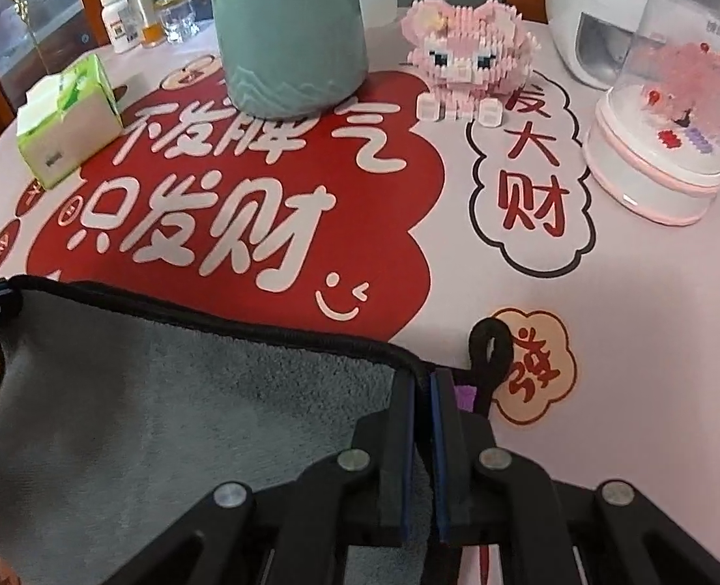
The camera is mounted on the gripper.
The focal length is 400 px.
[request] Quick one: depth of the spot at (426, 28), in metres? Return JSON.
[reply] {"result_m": 0.216}
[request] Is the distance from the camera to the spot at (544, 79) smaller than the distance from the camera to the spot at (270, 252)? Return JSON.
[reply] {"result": false}
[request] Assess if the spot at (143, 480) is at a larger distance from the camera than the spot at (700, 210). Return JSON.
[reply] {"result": false}
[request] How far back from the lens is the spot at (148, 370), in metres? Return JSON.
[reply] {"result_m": 0.174}
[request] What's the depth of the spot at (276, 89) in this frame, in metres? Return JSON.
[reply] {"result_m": 0.248}
